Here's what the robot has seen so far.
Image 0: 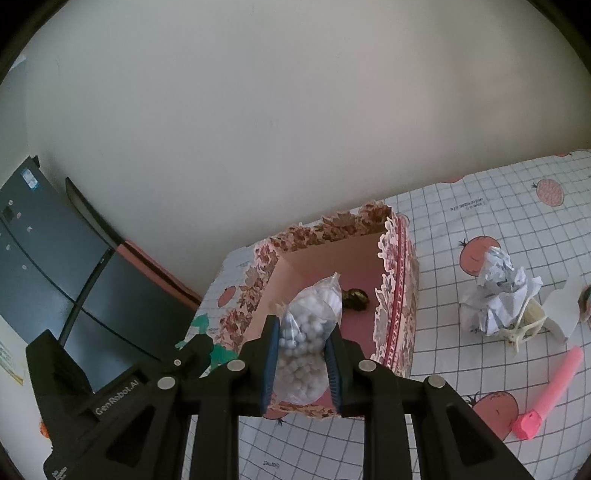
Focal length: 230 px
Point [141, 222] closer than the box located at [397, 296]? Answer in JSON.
{"result": false}
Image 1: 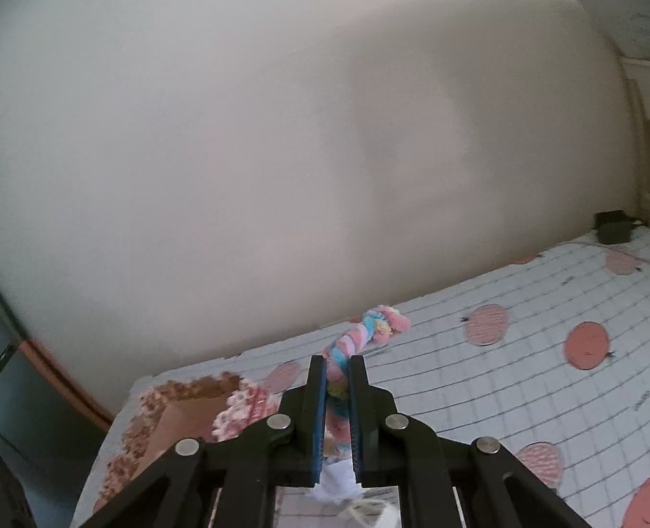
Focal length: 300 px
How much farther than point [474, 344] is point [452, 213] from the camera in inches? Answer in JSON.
{"result_in": 4.4}
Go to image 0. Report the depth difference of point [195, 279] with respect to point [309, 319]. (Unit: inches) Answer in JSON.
{"result_in": 46.7}
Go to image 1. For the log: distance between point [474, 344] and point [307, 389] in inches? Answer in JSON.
{"result_in": 12.5}
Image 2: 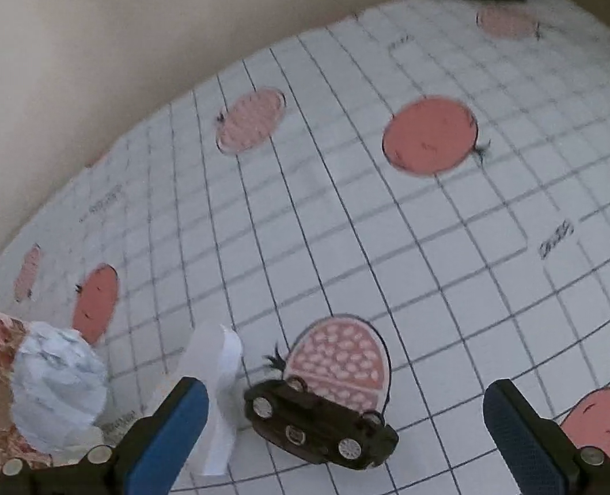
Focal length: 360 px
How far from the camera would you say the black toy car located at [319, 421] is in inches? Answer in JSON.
{"result_in": 5.5}
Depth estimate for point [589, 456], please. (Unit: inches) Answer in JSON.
{"result_in": 2.0}
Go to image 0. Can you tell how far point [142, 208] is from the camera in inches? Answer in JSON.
{"result_in": 35.2}
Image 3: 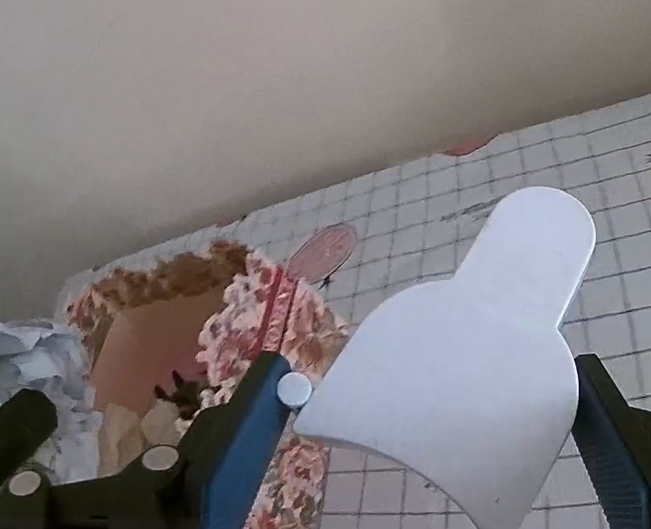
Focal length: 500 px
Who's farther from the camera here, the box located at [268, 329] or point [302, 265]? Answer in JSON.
{"result": "point [302, 265]"}
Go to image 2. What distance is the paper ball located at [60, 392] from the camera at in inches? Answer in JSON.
{"result_in": 6.2}
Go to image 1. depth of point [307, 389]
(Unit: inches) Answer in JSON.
{"result_in": 3.6}
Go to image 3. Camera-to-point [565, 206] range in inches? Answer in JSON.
{"result_in": 4.6}
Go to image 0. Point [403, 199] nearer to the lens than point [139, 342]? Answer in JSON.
{"result": true}
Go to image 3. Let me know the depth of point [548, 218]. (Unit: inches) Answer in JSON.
{"result_in": 4.6}
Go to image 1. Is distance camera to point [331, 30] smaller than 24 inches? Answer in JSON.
{"result": true}
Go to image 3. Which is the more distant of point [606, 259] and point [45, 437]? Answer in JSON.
{"result": "point [606, 259]"}
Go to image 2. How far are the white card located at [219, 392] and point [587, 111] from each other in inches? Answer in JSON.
{"result_in": 12.1}
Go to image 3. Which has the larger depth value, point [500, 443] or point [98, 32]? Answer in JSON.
{"result": "point [98, 32]"}
